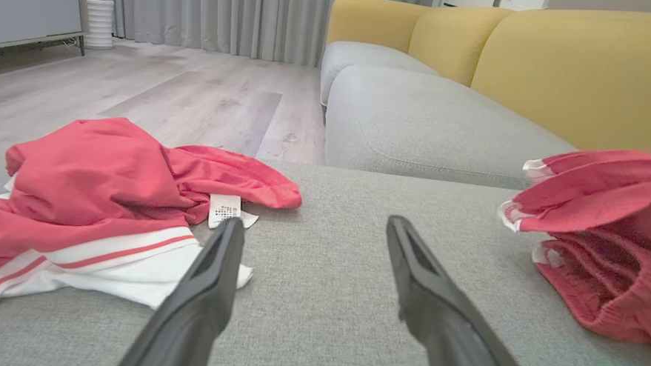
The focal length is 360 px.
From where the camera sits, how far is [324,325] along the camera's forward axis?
21.0 centimetres

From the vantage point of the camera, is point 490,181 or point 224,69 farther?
point 224,69

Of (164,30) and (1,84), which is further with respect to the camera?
(164,30)

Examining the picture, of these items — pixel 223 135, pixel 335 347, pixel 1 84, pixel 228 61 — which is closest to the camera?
pixel 335 347

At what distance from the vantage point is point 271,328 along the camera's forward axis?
0.665 feet

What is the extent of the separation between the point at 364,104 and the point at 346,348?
78.3cm

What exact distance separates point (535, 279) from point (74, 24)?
2.955m

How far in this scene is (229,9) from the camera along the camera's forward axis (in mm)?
3354

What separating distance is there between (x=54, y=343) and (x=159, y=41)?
3.851 m

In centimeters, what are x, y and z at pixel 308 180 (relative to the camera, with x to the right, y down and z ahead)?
(-1.8, -0.3, 39.3)

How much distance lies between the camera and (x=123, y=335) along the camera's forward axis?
0.185 metres

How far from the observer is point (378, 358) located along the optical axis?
0.196 metres

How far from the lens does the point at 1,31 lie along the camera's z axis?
174.3 cm

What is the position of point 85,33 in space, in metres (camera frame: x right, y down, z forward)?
(-1.670, -1.043, 2.464)

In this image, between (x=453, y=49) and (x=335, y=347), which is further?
(x=453, y=49)

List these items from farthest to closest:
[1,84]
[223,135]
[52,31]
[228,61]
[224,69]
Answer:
[228,61]
[224,69]
[52,31]
[1,84]
[223,135]

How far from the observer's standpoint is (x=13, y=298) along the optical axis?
19.4 cm

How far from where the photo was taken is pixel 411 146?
2.183 feet

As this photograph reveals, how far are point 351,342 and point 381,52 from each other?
6.907 feet

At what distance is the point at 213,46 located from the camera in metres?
3.469

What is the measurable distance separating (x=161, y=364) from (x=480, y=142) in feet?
2.402

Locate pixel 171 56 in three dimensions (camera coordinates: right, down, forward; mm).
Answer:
(-1251, -1028, 2929)

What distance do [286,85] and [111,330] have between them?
2543 mm
